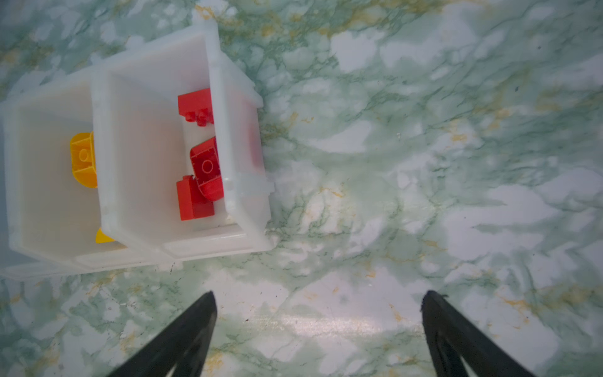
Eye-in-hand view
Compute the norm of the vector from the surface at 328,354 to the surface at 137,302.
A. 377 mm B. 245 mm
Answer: B
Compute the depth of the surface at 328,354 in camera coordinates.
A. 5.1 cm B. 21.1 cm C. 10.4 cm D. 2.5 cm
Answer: B
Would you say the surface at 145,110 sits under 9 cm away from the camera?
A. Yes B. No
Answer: B
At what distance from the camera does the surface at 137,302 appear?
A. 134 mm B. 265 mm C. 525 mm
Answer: B
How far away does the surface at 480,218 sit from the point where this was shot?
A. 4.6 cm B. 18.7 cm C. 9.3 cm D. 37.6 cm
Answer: B
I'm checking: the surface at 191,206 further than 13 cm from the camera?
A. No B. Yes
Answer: B
